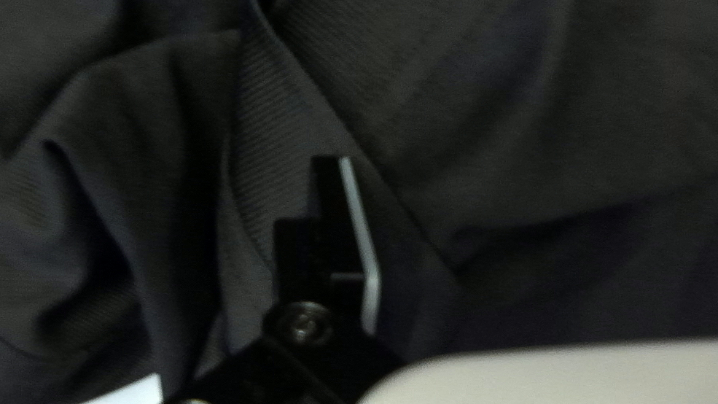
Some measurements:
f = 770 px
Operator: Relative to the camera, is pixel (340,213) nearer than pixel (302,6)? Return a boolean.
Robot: true
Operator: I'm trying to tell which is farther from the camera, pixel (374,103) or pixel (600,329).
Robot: pixel (600,329)
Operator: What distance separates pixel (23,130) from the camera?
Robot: roughly 14.5 cm
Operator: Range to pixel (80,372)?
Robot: roughly 16.5 cm
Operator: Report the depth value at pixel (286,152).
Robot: roughly 15.0 cm
